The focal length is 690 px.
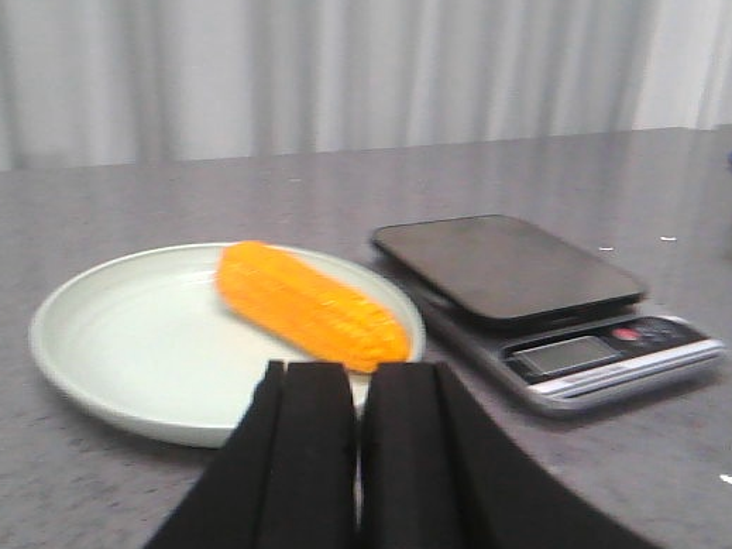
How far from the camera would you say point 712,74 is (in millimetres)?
1069

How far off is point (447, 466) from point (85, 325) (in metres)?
0.328

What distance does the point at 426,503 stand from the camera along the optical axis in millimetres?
85

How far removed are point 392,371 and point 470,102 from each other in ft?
2.628

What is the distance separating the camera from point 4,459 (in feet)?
0.963

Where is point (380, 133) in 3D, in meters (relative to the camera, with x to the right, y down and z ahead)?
(0.017, -0.170, 0.829)

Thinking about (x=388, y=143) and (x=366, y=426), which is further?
(x=388, y=143)

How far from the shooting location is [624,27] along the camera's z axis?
959 millimetres

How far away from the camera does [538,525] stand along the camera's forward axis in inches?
2.83

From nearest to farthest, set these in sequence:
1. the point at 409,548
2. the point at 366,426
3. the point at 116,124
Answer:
the point at 409,548 < the point at 366,426 < the point at 116,124

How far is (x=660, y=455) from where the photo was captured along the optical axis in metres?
0.328

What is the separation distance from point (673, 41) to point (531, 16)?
28.7 centimetres

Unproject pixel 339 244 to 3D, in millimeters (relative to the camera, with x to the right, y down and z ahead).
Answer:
(-21, -23, 537)

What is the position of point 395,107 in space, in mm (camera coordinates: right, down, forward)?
(35, -200, 822)

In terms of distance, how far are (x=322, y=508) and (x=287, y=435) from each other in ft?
0.051

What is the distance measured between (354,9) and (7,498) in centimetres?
61.7

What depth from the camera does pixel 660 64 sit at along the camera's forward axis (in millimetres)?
1026

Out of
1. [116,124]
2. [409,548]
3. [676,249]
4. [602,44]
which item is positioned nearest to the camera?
[409,548]

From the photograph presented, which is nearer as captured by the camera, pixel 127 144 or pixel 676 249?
pixel 676 249

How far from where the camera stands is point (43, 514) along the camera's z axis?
267 mm

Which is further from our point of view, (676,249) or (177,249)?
(676,249)

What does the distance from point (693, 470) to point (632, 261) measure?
25.9 cm

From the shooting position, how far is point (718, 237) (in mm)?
621
